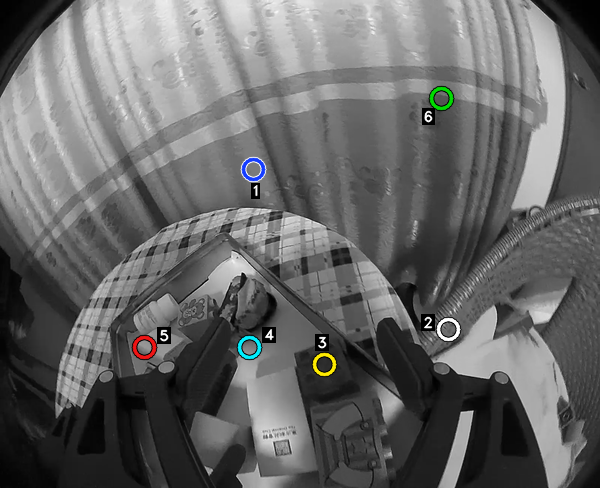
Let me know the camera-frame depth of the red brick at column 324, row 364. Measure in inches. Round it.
5

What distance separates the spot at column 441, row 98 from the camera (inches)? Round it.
13

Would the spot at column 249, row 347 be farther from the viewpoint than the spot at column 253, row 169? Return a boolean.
false

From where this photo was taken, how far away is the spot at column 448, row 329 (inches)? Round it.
8

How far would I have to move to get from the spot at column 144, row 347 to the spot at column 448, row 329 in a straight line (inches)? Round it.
13

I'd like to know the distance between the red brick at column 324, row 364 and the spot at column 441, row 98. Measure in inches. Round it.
20

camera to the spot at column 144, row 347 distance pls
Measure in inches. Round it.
7

